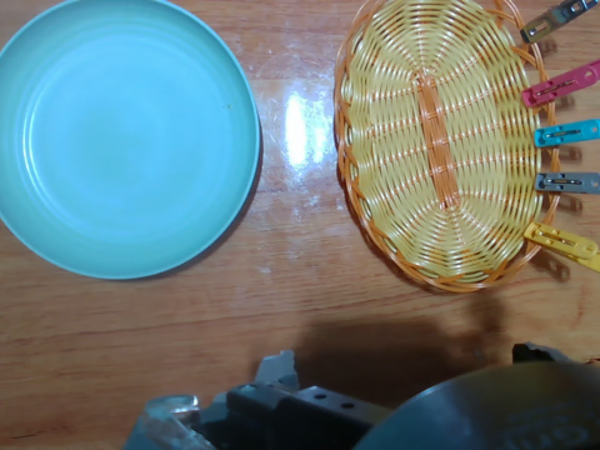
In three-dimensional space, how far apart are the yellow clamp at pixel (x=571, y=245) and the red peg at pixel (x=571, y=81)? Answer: approx. 10.5 centimeters
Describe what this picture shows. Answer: Seen from above, a light blue plate and an oval woven basket with colorful clothespins on its edge sit on a shiny wooden surface, with part of a gripper at the bottom.
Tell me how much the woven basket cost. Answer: I can't tell what the basket cost from the photo.
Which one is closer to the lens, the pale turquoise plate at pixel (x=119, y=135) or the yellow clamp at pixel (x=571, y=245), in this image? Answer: the yellow clamp
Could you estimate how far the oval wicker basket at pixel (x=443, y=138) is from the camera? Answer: approx. 41.8 centimeters
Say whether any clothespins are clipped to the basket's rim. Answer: Yes, there are clothespins clipped along the basket's rim.
